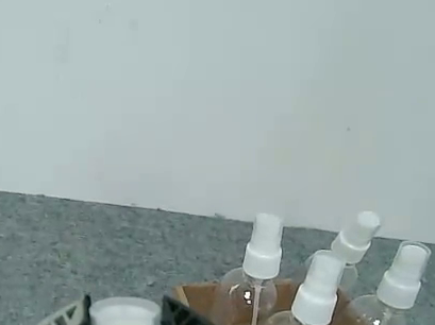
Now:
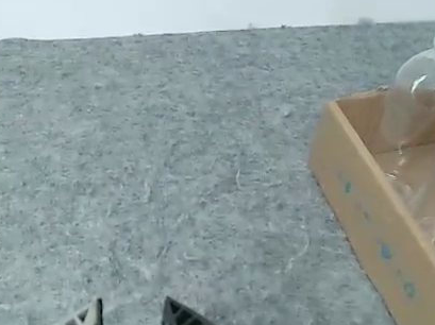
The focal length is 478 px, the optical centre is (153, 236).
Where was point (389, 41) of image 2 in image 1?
[235, 236]
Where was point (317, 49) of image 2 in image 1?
[181, 232]
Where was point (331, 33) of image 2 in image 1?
[193, 221]
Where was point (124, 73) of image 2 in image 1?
[24, 228]
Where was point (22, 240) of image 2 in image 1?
out of view
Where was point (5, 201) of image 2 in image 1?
out of view
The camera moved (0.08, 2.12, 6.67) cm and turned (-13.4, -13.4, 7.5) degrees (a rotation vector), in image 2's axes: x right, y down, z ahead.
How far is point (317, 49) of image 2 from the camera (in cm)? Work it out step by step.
Same point in image 1: (181, 232)
Lens distortion: small
With the camera's turn undone = (181, 232) rotated by (13.4, 13.4, -7.5) degrees = (291, 103)
Disparity in y = 103 - 49 = 54 px
Pixels from centre = 103 - 236 = -133 px
Depth = (focal length * move down - pixels from centre * move ahead) / disparity = (478 * 2.12 - (-133) * 6.67) / 54 = (1013.36 - (-887.11)) / 54 = 1900.47 / 54 = 35.2 cm
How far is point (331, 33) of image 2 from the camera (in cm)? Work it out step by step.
Same point in image 1: (193, 221)
Lens distortion: small
With the camera's turn undone = (193, 221) rotated by (13.4, 13.4, -7.5) degrees = (304, 89)
Disparity in y = 89 - 33 = 56 px
Pixels from centre = 89 - 236 = -147 px
Depth = (focal length * move down - pixels from centre * move ahead) / disparity = (478 * 2.12 - (-147) * 6.67) / 56 = (1013.36 - (-980.49)) / 56 = 1993.85 / 56 = 35.6 cm
